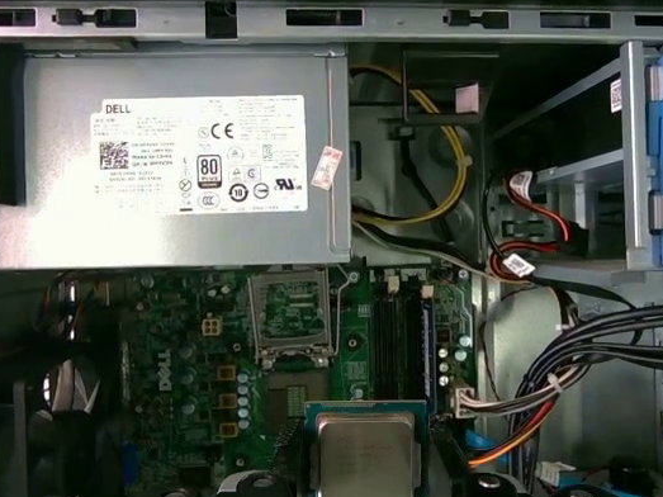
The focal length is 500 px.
Quick question, how long is the power supply (cm)?
=> 11.7
Hey, how wide's the power supply (cm)?
=> 7.9
Does the power supply or the cpu sit farther from the camera?
=> power supply
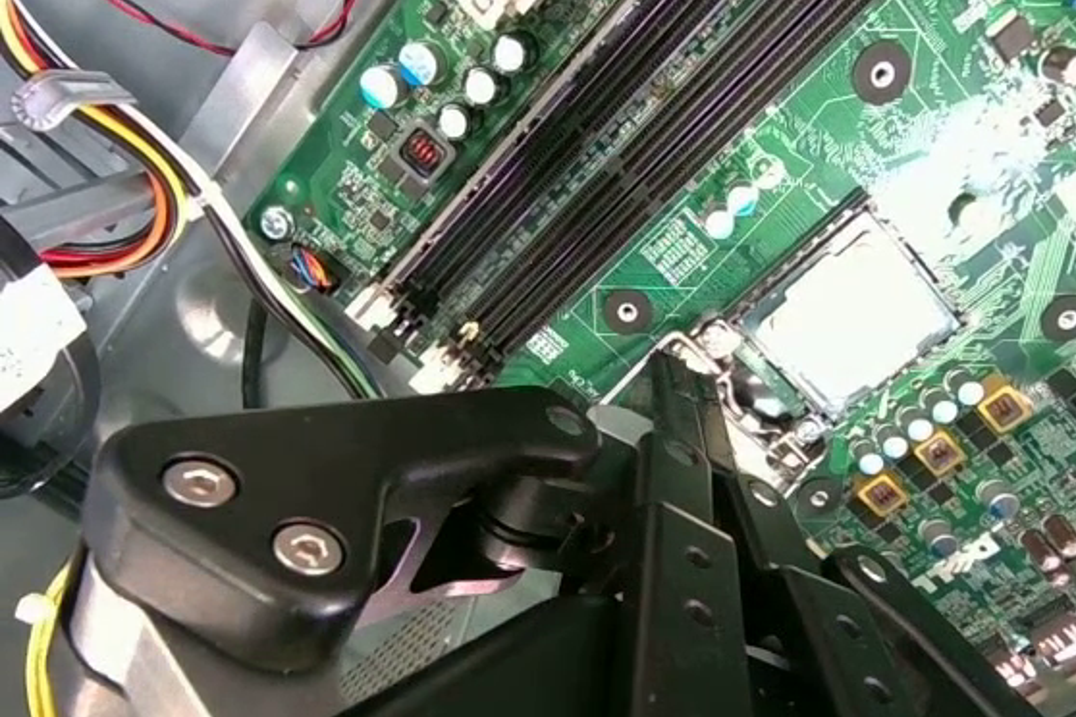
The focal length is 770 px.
Hey, how wide's the cpu (cm)?
=> 3.8
